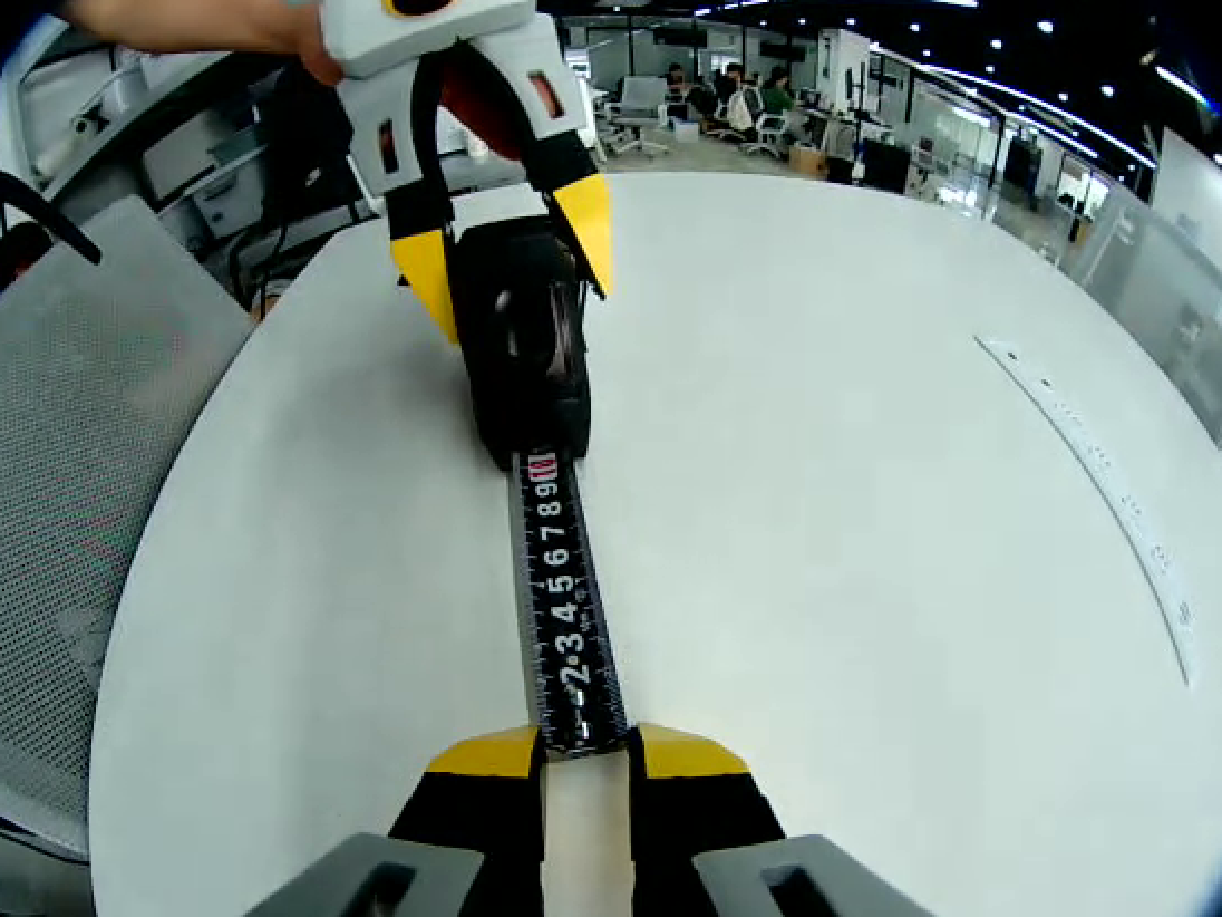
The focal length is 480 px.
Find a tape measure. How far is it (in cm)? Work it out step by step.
Location: (563, 616)
Endpoints: (522, 610), (598, 595)
Size in the image = √((598 − 522)² + (610 − 595)²) = 77 px
Actual size ≈ 2.3 cm
Distance from the camera = focal length × actual size ÷ size in the image = 480 × 2.3 ÷ 77 = 14.3 cm
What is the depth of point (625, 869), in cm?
10.0
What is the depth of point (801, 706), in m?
0.12
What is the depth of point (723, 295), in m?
0.27
